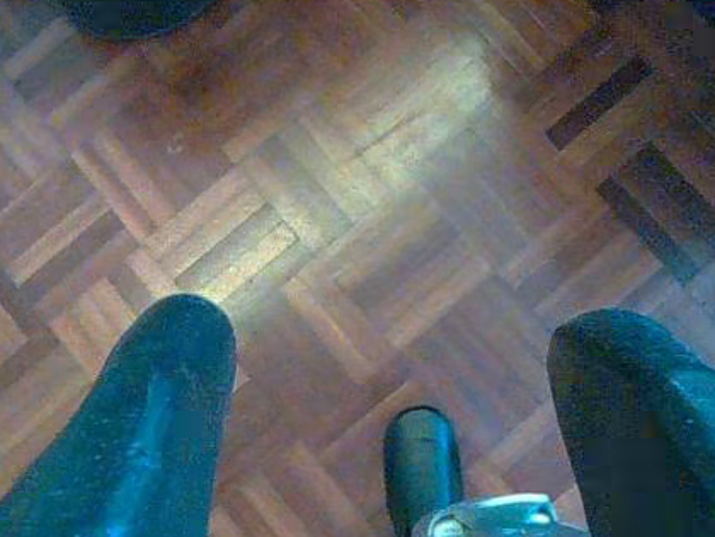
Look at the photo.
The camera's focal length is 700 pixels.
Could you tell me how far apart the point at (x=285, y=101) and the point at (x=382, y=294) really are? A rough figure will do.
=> 221 millimeters
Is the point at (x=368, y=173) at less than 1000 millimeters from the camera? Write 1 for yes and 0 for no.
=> 1
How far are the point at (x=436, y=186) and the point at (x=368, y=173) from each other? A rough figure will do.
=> 69 millimeters
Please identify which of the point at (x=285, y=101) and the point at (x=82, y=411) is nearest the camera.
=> the point at (x=82, y=411)
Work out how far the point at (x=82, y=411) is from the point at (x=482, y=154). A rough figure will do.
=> 653 millimeters
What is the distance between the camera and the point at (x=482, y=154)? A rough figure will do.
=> 691 millimeters
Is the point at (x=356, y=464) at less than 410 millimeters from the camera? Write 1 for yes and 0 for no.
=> 0
